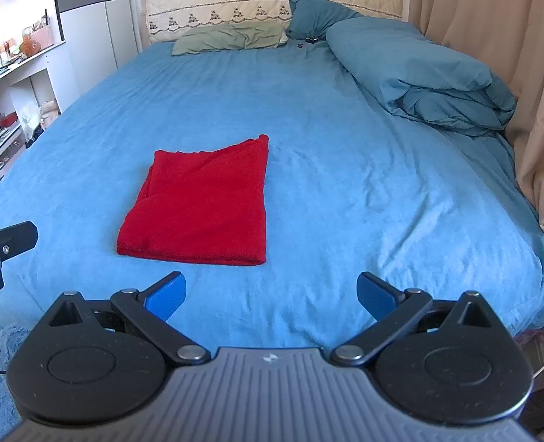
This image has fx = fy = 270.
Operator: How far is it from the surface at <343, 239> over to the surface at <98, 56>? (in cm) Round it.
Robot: 173
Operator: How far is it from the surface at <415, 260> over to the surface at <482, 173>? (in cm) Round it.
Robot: 41
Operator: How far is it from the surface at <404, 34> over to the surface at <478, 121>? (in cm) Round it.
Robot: 55
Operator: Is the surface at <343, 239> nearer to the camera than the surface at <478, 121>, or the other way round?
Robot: surface at <343, 239>
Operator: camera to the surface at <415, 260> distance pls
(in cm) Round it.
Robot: 38
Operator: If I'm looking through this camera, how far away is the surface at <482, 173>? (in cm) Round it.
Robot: 53
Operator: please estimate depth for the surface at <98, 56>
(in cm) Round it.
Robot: 114
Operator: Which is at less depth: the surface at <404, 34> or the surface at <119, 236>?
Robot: surface at <119, 236>
